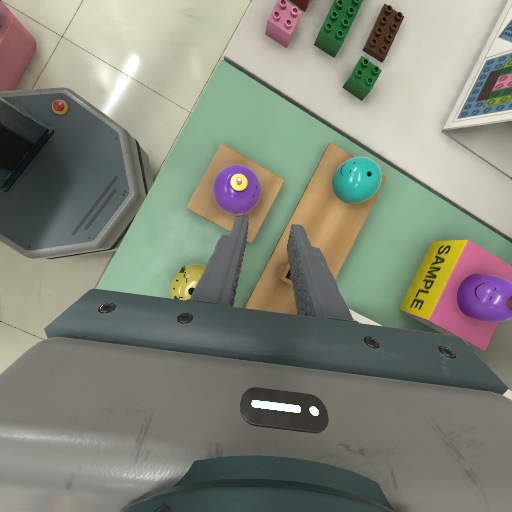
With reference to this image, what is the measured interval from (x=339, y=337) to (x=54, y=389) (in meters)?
0.072

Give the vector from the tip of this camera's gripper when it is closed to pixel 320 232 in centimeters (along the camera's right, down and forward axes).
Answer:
(7.2, -1.0, 9.4)

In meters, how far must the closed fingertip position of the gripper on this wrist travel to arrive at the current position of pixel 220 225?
0.095

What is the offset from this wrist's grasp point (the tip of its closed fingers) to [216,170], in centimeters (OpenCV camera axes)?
(-5.8, -8.3, 7.3)

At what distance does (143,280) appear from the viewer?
0.930 ft

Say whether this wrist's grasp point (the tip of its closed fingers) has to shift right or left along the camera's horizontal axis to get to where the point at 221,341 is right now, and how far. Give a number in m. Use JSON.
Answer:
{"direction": "left", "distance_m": 0.021}

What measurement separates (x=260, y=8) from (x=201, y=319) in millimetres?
395

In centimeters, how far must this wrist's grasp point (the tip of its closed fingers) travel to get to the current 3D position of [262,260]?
9.7

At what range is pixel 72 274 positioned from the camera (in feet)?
3.372

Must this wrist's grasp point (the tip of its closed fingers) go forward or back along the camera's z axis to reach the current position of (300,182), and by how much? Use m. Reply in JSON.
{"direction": "forward", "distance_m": 0.097}

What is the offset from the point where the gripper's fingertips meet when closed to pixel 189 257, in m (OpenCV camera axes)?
(-0.093, 0.022, 0.082)

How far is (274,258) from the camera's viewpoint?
0.294 m

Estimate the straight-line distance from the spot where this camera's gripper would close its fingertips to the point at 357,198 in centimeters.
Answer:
14.5

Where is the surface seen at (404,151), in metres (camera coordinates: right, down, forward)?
(0.204, -0.144, 0.321)

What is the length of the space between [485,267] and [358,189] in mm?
185

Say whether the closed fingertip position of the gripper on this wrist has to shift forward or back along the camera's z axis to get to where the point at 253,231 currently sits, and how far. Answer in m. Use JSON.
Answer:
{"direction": "forward", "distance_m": 0.081}

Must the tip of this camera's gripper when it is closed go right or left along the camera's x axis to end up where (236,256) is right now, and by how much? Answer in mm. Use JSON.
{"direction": "left", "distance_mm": 22}

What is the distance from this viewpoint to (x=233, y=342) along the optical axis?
0.066 metres

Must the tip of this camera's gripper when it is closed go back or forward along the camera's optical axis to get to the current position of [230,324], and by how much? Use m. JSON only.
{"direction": "back", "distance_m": 0.135}

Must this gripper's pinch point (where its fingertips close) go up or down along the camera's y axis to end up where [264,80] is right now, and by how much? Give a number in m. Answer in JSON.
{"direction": "up", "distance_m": 0.202}
